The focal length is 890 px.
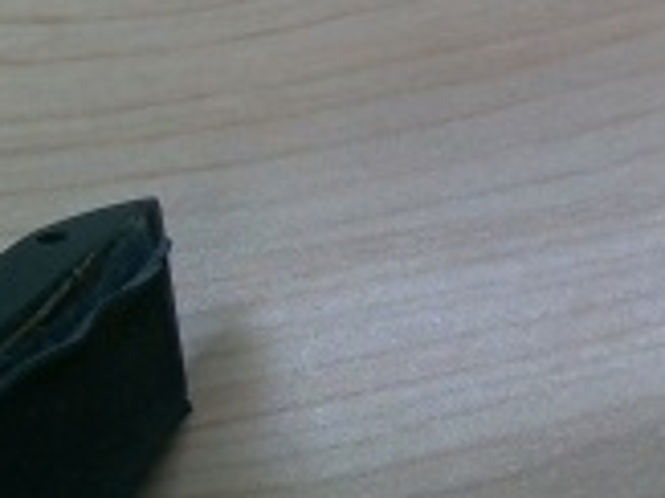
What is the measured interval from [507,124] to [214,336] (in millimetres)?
43

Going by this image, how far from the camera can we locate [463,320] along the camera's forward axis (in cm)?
10.1

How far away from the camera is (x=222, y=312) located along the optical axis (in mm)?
107

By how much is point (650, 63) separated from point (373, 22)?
1.46 inches

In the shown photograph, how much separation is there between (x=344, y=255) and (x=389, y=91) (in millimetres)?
23

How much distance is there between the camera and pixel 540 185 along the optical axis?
105mm

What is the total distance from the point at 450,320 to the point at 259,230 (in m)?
0.026

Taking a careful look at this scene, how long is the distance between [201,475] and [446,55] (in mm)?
59

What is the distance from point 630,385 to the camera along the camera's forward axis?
0.094 metres

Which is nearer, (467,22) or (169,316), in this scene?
(169,316)

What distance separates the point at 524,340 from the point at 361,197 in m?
0.027

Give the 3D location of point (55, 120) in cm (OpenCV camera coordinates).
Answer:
(-3.4, -1.6, 12.2)

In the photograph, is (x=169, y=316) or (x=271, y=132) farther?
(x=271, y=132)

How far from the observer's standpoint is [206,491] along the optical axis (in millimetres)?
100

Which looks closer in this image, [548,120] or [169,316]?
[169,316]

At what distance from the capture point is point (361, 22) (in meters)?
0.119

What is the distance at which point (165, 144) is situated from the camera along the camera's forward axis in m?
0.117

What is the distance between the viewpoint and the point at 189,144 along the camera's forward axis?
0.117 m

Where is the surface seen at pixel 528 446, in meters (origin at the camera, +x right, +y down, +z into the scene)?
(0.021, 0.021, 0.094)

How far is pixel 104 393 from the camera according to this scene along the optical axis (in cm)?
7.8

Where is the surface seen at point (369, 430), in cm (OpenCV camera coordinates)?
(0.4, 2.0, 9.8)
